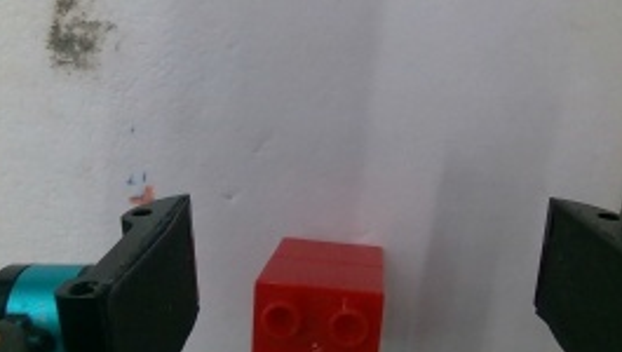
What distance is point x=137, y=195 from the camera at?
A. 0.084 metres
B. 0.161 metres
B. 0.161 metres

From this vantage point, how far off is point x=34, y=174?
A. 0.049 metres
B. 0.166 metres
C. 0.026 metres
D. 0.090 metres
B. 0.166 metres

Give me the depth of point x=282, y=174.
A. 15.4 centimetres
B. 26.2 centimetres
A. 15.4 centimetres

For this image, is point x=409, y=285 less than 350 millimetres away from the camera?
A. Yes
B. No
A. Yes

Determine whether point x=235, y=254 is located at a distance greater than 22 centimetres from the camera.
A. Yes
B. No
B. No

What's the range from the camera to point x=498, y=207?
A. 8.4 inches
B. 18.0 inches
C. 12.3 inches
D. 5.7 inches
D. 5.7 inches

